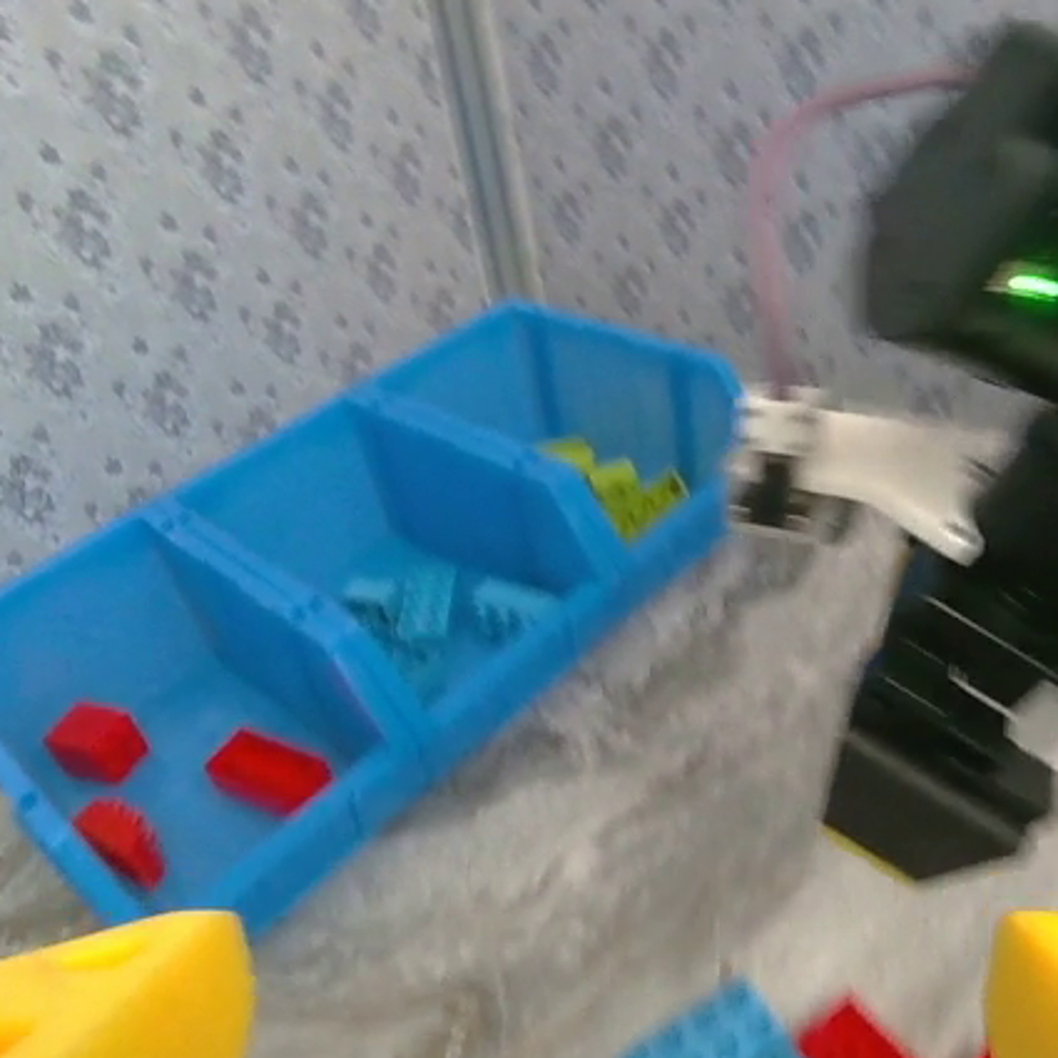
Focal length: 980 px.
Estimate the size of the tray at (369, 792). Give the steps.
Physical span ~ 45.3 cm
Edge pixels: (24, 825), (741, 395)
Span in the image = sqrt((741 - 24)**2 + (825 - 395)**2) = 836 px
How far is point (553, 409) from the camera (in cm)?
75.9
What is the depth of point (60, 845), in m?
0.396
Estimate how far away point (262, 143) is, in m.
0.717
